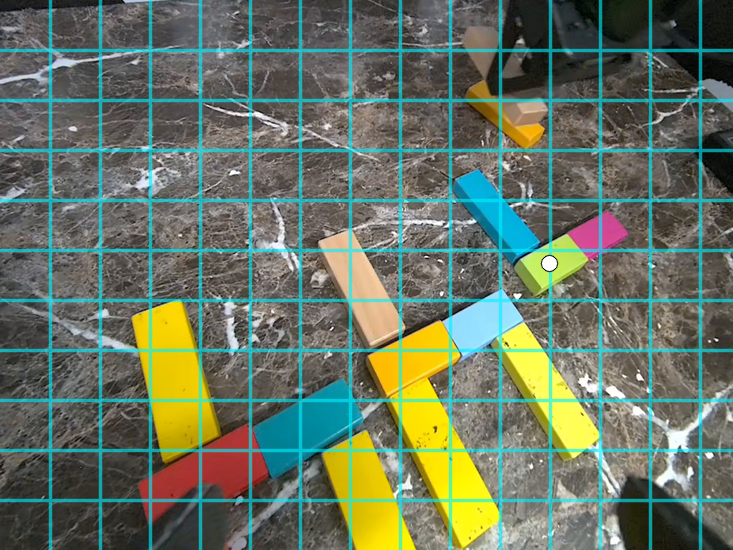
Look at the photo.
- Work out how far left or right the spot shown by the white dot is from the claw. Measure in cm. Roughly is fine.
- right by 11 centimetres
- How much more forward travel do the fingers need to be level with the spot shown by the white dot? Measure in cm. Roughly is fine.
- about 25 centimetres
